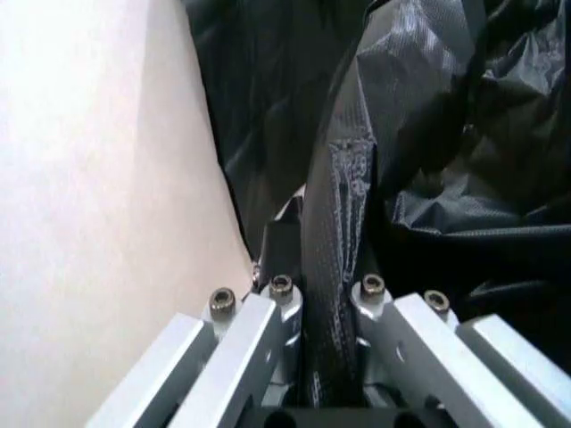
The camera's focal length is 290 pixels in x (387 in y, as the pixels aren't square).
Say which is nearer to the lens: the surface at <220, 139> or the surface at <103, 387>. surface at <220, 139>
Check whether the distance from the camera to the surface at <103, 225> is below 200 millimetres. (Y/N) N
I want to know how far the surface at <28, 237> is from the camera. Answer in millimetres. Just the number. 306
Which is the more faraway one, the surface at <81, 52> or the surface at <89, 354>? surface at <89, 354>
